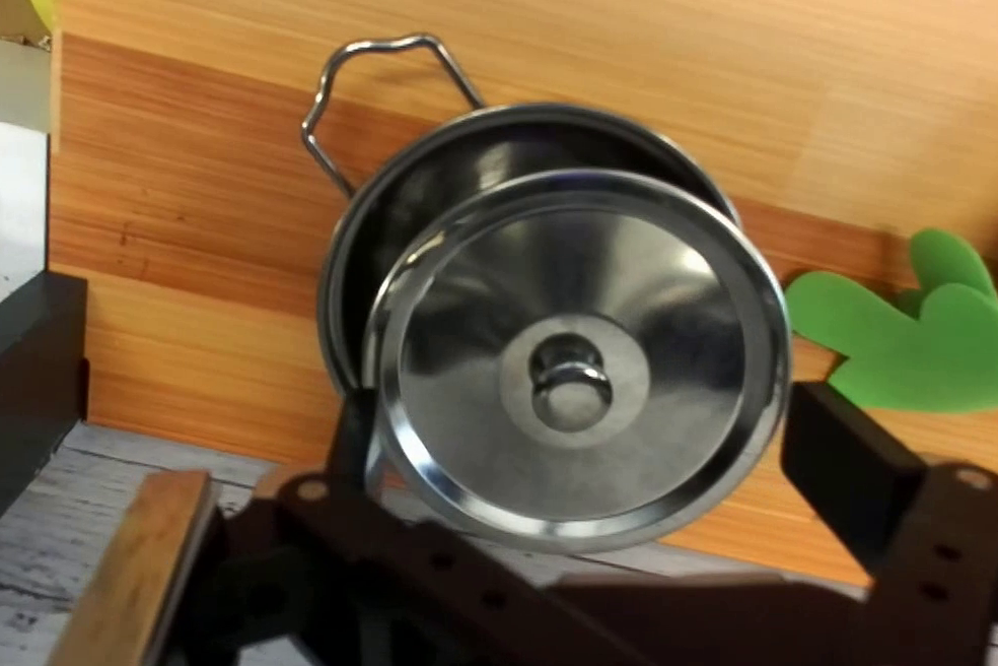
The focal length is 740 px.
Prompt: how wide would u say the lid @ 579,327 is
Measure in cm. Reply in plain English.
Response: The span of the lid @ 579,327 from edge to edge is 9.1 cm.

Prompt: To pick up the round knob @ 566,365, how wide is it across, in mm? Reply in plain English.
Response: From the image, the width of the round knob @ 566,365 is estimated at 15 mm.

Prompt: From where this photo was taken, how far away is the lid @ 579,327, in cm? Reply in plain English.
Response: Seen from the camera, the lid @ 579,327 lies at a depth of 15.5 cm.

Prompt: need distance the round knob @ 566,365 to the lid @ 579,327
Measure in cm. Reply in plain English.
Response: Measured in 3D, the distance from the round knob @ 566,365 to the lid @ 579,327 is 0.9 cm.

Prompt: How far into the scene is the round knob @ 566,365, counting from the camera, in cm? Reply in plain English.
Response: In camera coordinates, the round knob @ 566,365 has a depth of 15.2 cm.

